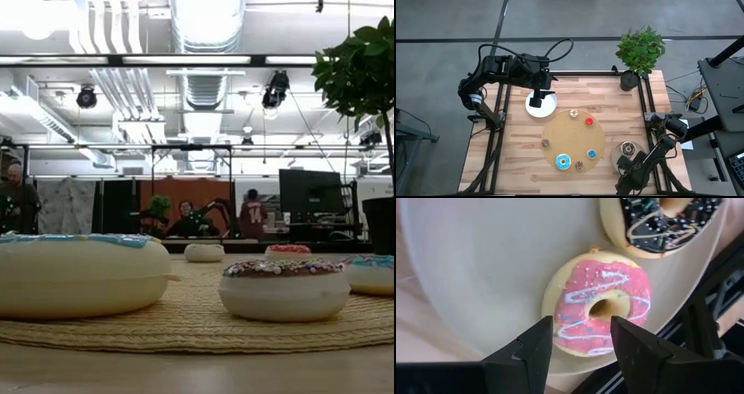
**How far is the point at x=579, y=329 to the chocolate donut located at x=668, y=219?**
Around 9.0 cm.

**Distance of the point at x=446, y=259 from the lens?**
Around 8.8 cm.

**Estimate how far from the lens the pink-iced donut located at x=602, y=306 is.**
Around 13.7 cm.

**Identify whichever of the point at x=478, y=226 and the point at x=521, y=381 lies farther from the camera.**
The point at x=478, y=226.

